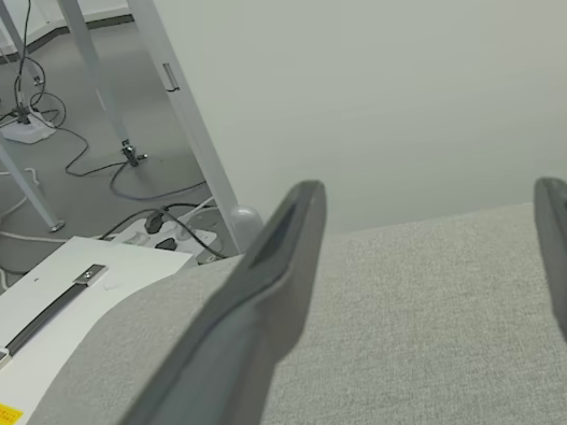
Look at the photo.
Depth-wise, the point at <526, 91> or the point at <420, 237>: which comes first? Return JSON.
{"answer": "point at <420, 237>"}
Depth-wise, the point at <13, 31> or the point at <103, 323>: which comes first? Return JSON.
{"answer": "point at <103, 323>"}
Depth-wise, the point at <391, 5> or the point at <168, 185>: which comes first? Return JSON.
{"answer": "point at <391, 5>"}
If I drew a straight line from the point at <13, 31> to the point at <391, 5>, how long would it be (cm)? Return JSON.
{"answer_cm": 194.4}
